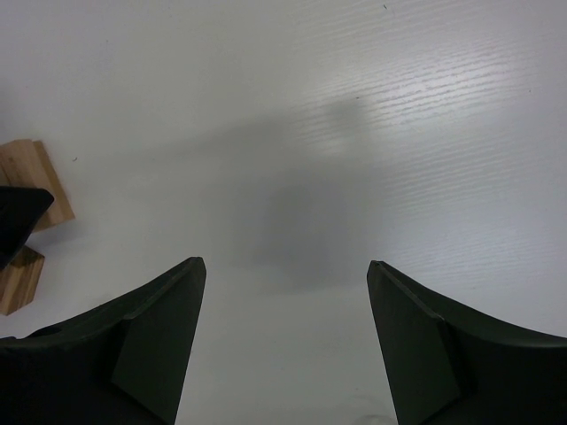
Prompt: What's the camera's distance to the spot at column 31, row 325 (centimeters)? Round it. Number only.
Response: 37

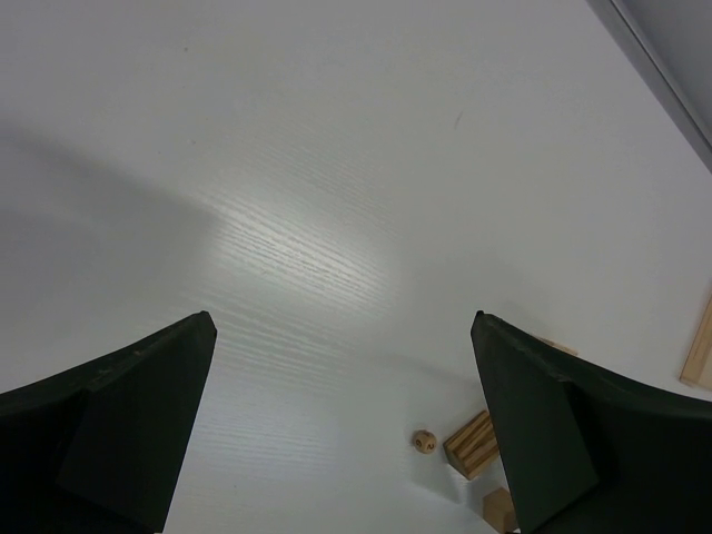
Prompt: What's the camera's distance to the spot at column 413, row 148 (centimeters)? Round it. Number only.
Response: 34

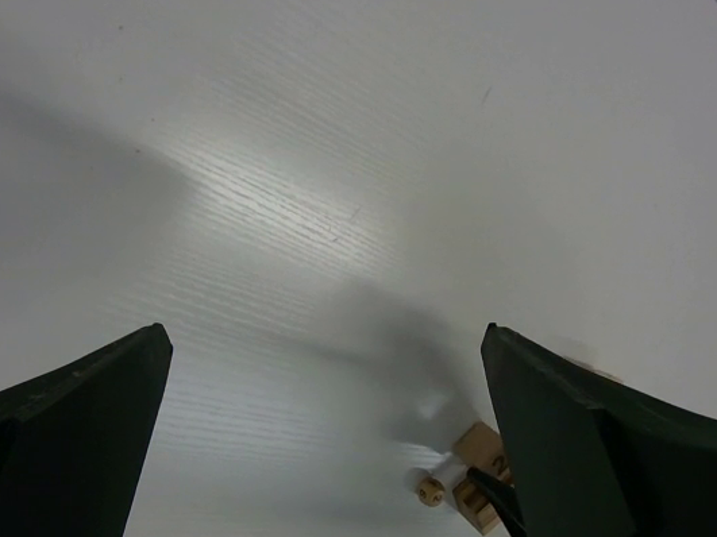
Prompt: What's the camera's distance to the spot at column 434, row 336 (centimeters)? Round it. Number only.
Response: 37

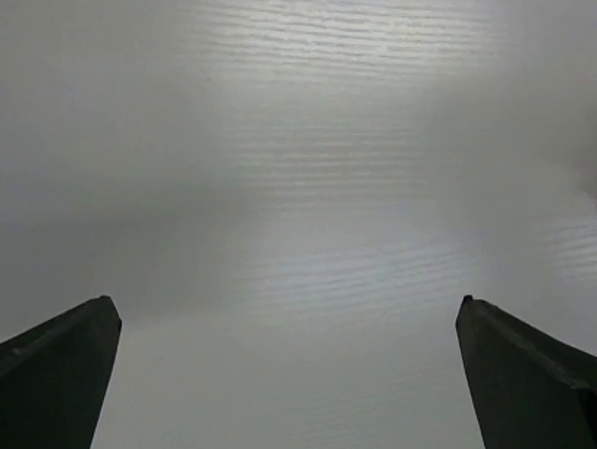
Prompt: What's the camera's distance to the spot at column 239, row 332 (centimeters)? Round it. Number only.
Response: 26

